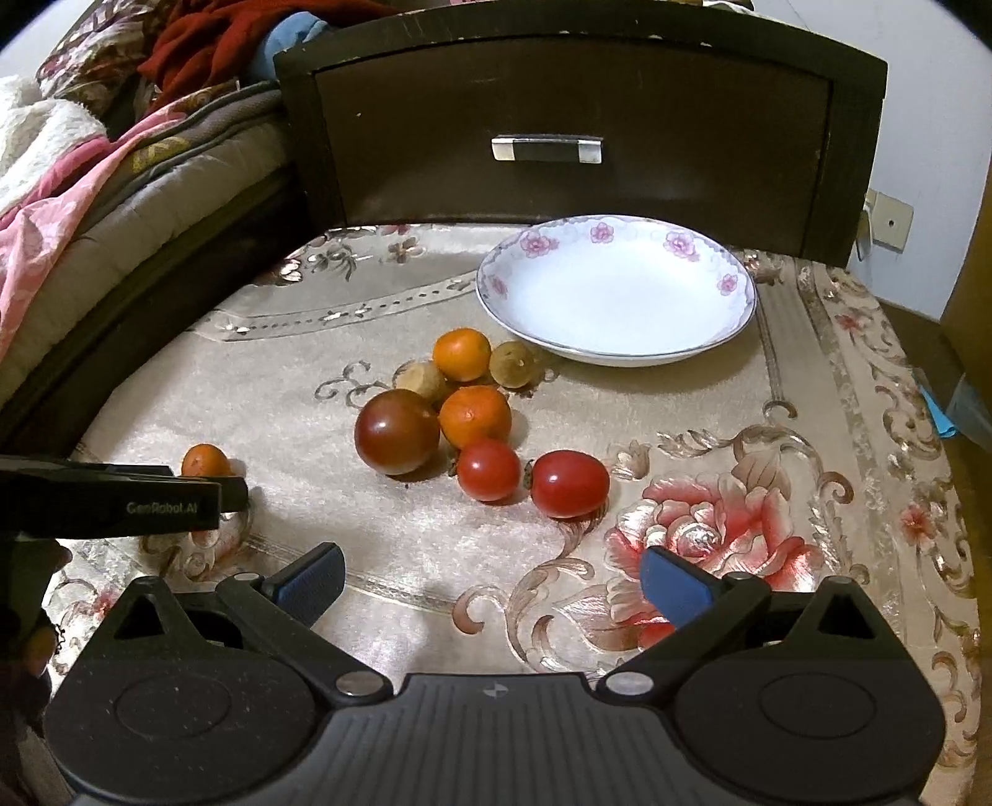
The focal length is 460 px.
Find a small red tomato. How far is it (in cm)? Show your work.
Pixel: (570, 482)
Endpoints: (531, 484), (609, 484)
Apparent size = 609 - 531 = 78 px
Real size ≈ 3.3 cm
Depth = focal length * real size / apparent size = 460 * 3.3 / 78 = 19.5 cm
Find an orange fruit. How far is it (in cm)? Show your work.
Pixel: (477, 412)
Endpoints: (439, 422), (509, 409)
Apparent size = sqrt((509 - 439)^2 + (422 - 409)^2) = 71 px
Real size ≈ 3.4 cm
Depth = focal length * real size / apparent size = 460 * 3.4 / 71 = 22.0 cm
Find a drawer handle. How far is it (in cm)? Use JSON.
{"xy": [508, 146], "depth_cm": 31.6}
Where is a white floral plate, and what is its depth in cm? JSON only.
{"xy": [597, 289], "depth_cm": 30.4}
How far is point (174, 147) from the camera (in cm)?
27.1
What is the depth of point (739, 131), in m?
0.256
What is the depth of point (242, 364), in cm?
30.2
